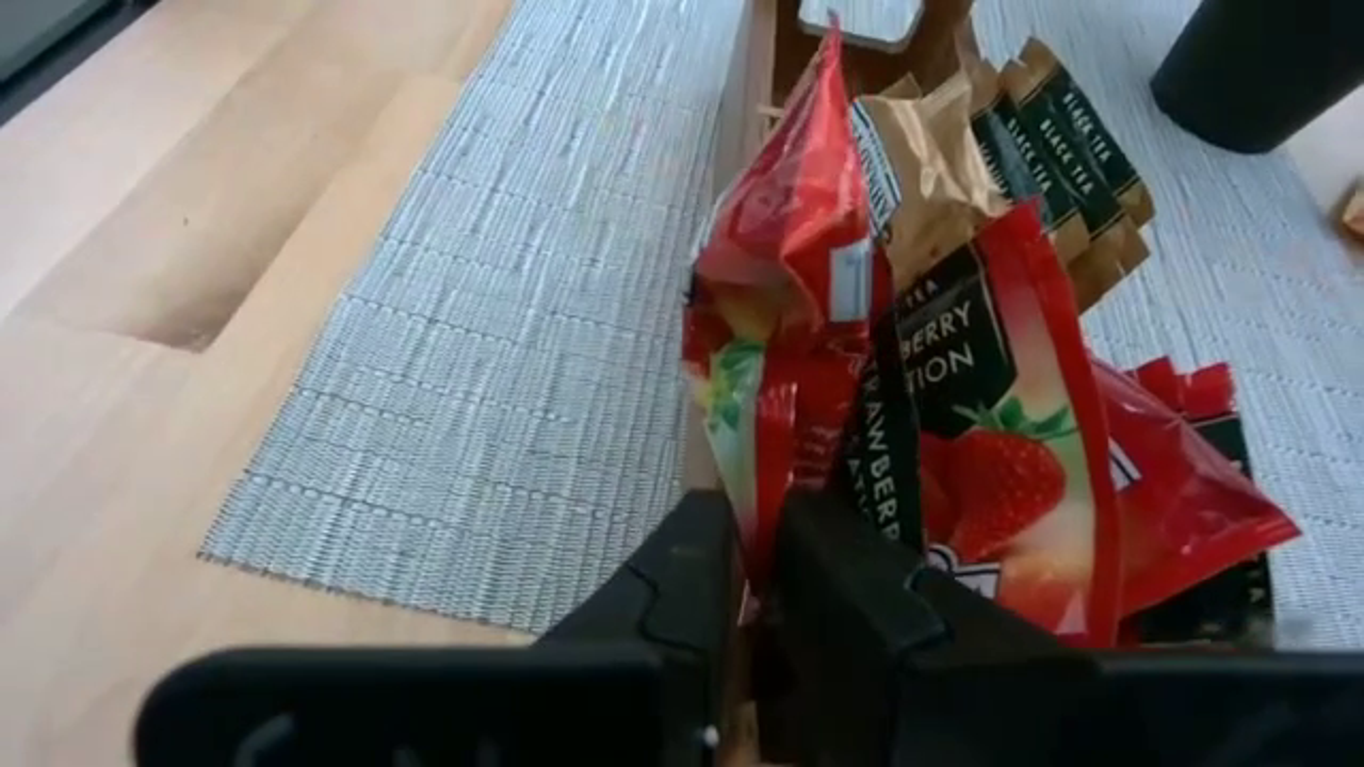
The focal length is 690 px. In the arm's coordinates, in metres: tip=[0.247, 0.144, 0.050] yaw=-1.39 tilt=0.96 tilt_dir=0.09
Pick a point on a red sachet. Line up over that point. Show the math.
Red sachet: at (778, 278)
Where the gripper would land: (751, 505)
Gap right in the picture ≈ 0.000 m
Gap up in the picture ≈ 0.023 m
Picture right, in the arm's axes = (cos(yaw), sin(yaw)) = (cos(-1.39), sin(-1.39)) = (0.180, -0.984)
Picture up, in the arm's axes = (-sin(yaw), cos(yaw)) = (0.984, 0.180)
Move = gap right × picture right + gap up × picture up = 0.000 × (0.180, -0.984) + 0.023 × (0.984, 0.180) = (0.023, 0.004) m
New position = tip + move = (0.247, 0.144) + (0.023, 0.004) = (0.270, 0.148) m
Distance to move = √(0.023² + 0.004²) = 0.023 m
Lined up before the move (within 0.02 m)? 0.023 ≥ 0.02, so no
